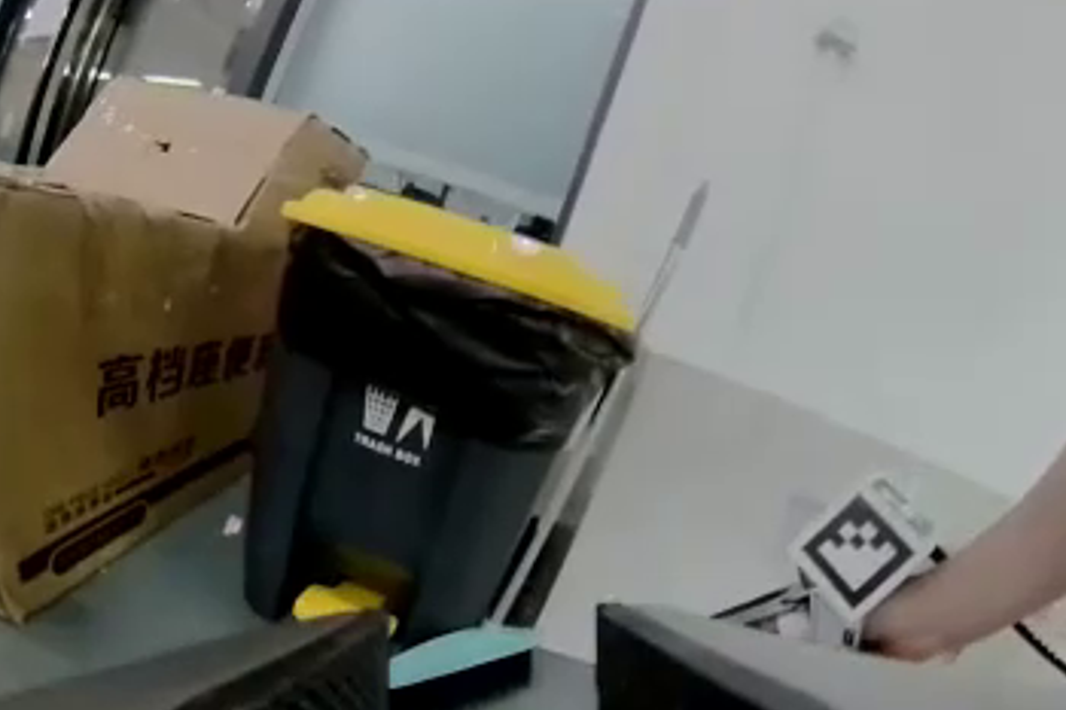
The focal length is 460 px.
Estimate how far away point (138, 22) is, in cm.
107.3
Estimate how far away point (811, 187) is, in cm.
70.2
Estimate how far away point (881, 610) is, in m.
0.209
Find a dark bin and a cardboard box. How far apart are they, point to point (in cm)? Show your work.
Dark bin: pixel (443, 348), depth ≈ 40.7 cm
Cardboard box: pixel (92, 443), depth ≈ 44.6 cm
Difference in the image plane ≈ 44.6 cm
Depth difference = 44.6 − 40.7 = 3.9 cm
Straight-line distance = √(difference in the image plane² + depth difference²) = √(44.6² + 3.9²) = 44.8 cm
